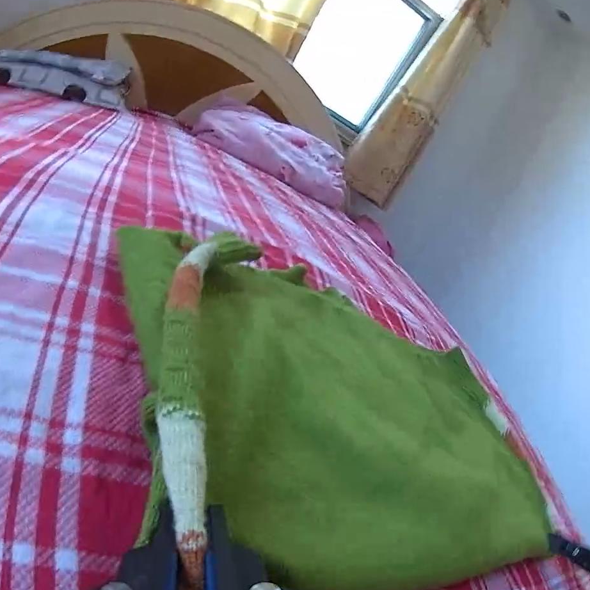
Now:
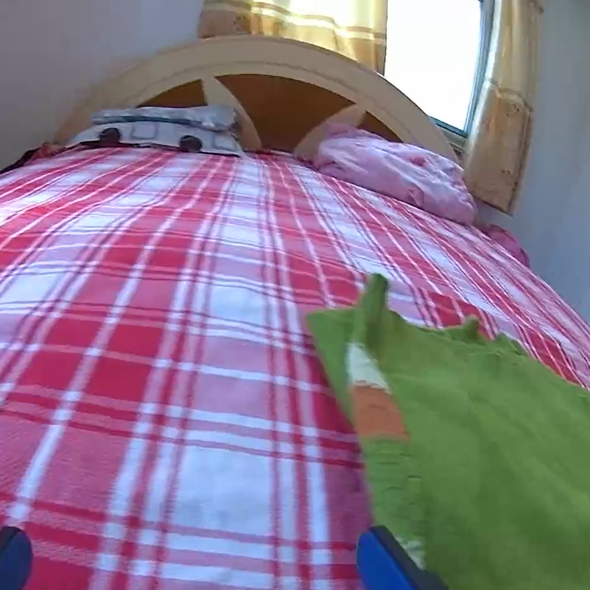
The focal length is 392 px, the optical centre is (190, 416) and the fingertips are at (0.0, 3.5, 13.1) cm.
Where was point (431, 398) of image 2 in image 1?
[230, 315]
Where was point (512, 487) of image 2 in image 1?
[308, 403]
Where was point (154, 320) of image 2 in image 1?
out of view
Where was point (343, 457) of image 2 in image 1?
[117, 353]
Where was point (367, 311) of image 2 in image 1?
[180, 237]
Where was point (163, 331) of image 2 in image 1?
out of view
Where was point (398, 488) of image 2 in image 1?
[165, 374]
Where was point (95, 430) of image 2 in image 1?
out of view
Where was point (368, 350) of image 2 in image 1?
[168, 264]
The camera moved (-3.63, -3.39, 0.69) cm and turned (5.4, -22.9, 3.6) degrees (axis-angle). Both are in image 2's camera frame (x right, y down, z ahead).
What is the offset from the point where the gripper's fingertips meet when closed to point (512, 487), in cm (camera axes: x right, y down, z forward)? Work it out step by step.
Same point in image 1: (308, 403)
Lens distortion: too large to triangulate
Estimated depth ≈ 15.1 cm
Right of the camera ≈ 16.9 cm
Down from the camera ≈ 3.7 cm
From the fingertips = (right, down, depth) − fingertips = (16.9, 3.7, 15.1) − (0.0, 3.5, 13.1) = (16.9, 0.2, 2.0) cm
Between the fingers? no
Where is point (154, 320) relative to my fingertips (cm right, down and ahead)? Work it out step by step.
Same point in image 1: out of view, so can't triangulate
Estimated depth ≈ 25.6 cm
Right of the camera ≈ -2.4 cm
Down from the camera ≈ -6.5 cm
From the fingertips = (right, down, depth) − fingertips = (-2.4, -6.5, 25.6) − (0.0, 3.5, 13.1) = (-2.4, -10.0, 12.5) cm
Between the fingers? no
